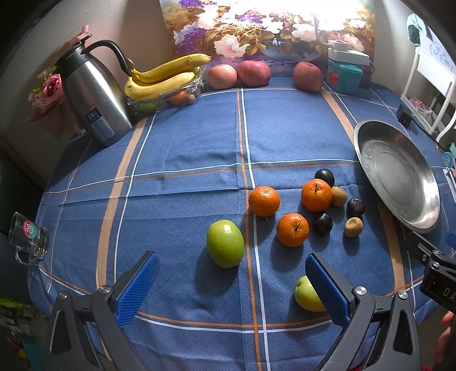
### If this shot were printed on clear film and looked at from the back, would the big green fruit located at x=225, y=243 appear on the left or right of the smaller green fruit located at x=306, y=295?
right

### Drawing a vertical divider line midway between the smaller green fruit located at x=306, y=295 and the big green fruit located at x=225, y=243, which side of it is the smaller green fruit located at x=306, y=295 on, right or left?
right

